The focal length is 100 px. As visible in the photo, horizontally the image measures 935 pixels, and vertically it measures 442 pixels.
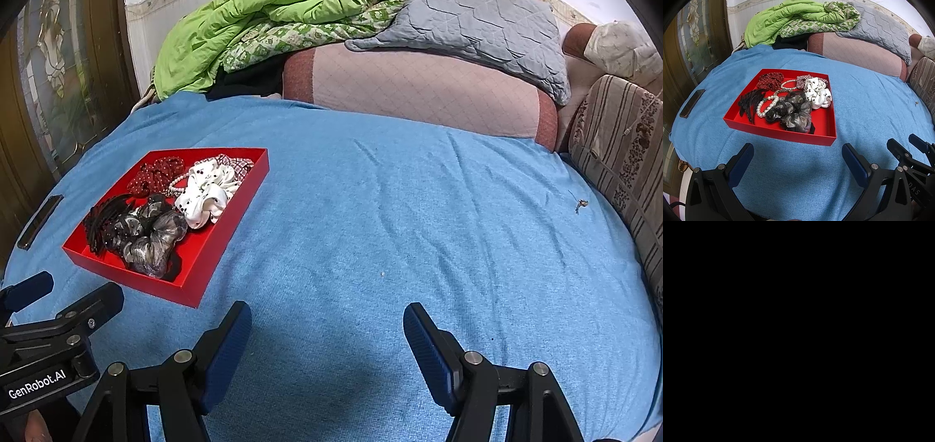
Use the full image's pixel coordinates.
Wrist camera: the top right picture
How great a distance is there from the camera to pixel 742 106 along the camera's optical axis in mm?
208

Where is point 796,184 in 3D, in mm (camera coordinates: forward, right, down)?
(147, -2, 120)

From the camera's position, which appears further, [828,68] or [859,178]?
[828,68]

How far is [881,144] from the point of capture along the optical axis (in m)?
0.19

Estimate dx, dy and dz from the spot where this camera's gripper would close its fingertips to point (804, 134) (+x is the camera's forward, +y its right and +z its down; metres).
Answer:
(0.046, 0.011, 0.001)

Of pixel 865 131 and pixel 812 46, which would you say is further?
pixel 812 46

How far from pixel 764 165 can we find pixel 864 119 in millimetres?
266

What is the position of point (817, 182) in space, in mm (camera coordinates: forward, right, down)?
(149, 33, 118)

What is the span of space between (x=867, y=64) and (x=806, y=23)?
47.4 centimetres

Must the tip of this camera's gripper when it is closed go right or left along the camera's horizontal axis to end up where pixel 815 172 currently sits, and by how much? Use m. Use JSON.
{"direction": "right", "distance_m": 0.031}

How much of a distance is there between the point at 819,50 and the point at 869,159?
0.63 meters

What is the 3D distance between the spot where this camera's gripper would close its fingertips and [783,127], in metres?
0.07

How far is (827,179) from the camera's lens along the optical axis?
0.15 meters

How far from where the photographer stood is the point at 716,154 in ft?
0.54

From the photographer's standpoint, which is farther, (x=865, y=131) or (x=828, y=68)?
(x=828, y=68)

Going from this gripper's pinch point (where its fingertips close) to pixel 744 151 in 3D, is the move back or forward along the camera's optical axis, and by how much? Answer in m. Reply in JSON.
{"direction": "back", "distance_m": 0.045}

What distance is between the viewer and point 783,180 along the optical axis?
0.15 meters

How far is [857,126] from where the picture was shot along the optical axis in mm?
228

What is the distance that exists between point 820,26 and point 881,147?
0.68 meters

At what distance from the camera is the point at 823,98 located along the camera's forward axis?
0.22m

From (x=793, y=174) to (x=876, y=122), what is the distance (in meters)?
0.26

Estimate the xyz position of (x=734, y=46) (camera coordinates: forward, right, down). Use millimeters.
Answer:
(819, -708, -743)

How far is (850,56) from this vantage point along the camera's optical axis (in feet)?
1.72

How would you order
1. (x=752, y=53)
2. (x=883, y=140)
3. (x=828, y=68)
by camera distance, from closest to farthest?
(x=883, y=140), (x=828, y=68), (x=752, y=53)

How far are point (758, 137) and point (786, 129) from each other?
0.213 ft

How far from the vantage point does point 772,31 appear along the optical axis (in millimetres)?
515

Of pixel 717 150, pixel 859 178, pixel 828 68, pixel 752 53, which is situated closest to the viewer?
pixel 859 178
